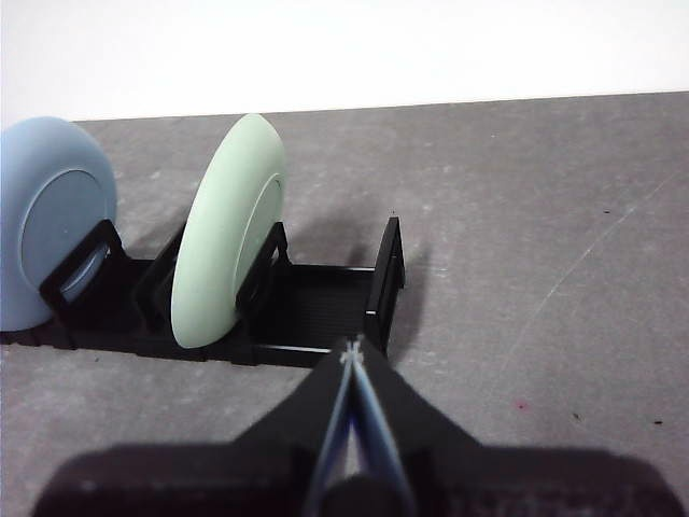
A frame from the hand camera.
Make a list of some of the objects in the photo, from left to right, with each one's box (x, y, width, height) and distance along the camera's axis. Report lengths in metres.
- blue plate: [0, 117, 116, 215]; 0.418 m
- black dish rack: [1, 218, 404, 149]; 0.455 m
- green plate: [171, 114, 114, 234]; 0.326 m

